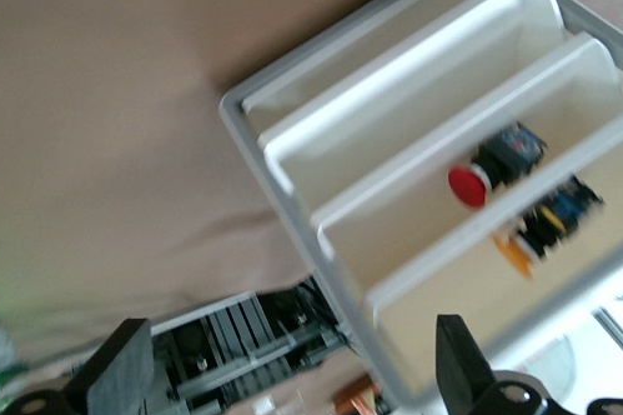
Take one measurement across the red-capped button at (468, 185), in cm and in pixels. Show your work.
Real size ≈ 2.6 cm
Edges: (454, 193), (482, 179)
Size in pixels = sqrt((482 - 454)^2 + (193 - 179)^2) = 31 px
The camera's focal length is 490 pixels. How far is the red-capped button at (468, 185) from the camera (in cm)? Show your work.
Depth = focal length * real size / size in pixels = 490 * 2.6 / 31 = 41.1 cm
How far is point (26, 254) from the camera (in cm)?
45.8
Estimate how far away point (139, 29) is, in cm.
34.5
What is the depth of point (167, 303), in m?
0.669
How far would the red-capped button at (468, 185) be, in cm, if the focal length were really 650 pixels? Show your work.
Depth = focal length * real size / size in pixels = 650 * 2.6 / 31 = 54.5 cm
